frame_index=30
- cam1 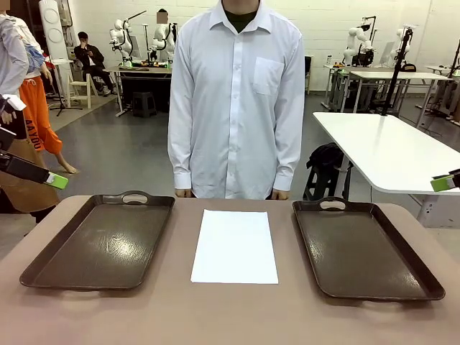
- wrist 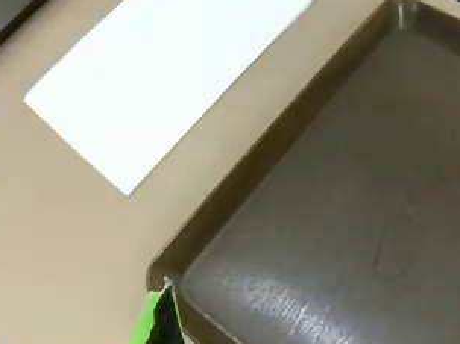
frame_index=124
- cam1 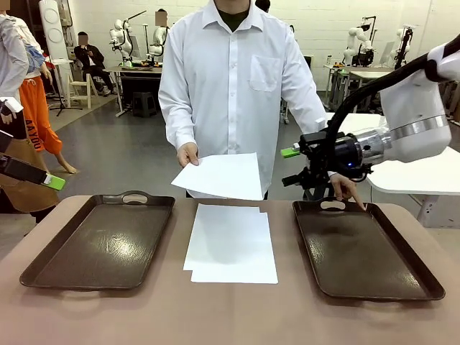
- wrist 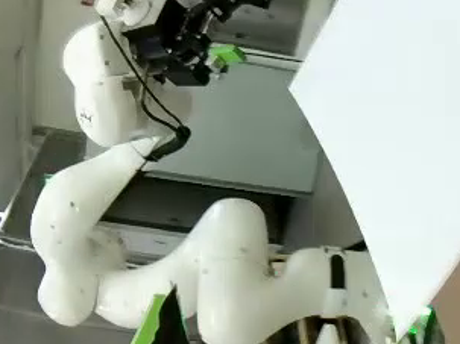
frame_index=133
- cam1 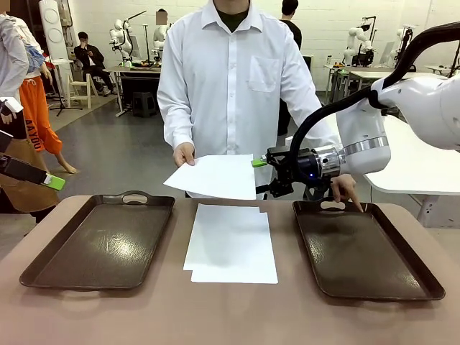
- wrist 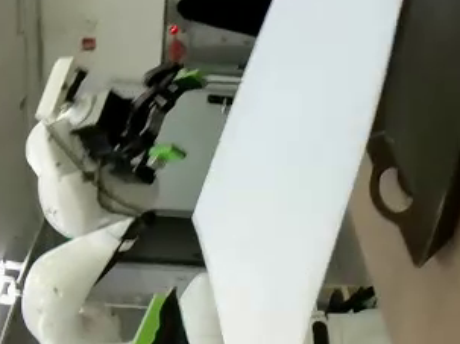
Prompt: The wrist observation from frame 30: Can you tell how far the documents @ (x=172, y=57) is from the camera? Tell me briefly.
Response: 59.9 centimetres from the camera.

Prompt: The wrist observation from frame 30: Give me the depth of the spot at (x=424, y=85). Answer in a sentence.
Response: It's 49.3 centimetres away.

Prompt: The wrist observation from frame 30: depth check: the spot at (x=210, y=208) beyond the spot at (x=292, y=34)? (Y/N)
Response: N

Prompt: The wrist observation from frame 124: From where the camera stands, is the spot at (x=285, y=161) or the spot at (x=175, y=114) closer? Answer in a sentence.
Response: The spot at (x=175, y=114) is closer to the camera.

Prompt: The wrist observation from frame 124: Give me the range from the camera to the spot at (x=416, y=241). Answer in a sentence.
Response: The depth is 21.5 centimetres.

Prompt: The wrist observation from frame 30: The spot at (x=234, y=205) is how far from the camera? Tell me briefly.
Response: Roughly 48.7 centimetres.

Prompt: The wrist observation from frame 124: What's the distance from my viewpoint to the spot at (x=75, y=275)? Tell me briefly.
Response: Around 95.6 centimetres.

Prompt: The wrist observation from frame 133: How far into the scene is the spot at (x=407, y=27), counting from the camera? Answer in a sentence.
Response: It's roughly 62.7 centimetres from the lens.

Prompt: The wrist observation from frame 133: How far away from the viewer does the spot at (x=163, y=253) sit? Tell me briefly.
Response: Roughly 561.7 centimetres from the viewpoint.

